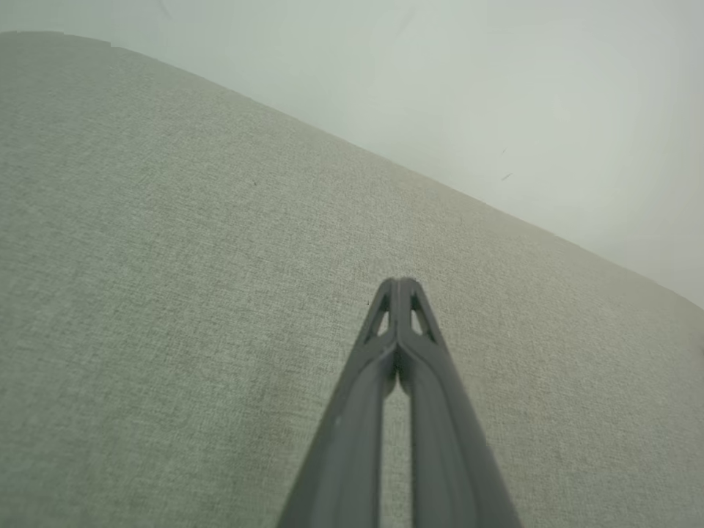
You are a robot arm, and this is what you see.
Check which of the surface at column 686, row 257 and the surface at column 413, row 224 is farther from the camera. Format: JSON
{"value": "surface at column 686, row 257"}

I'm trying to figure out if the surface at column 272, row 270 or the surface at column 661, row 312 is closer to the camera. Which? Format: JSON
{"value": "surface at column 272, row 270"}

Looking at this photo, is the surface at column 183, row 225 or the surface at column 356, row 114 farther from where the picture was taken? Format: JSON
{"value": "surface at column 356, row 114"}

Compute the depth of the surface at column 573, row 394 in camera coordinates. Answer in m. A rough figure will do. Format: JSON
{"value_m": 0.23}

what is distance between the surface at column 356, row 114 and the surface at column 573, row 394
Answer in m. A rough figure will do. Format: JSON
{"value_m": 0.45}

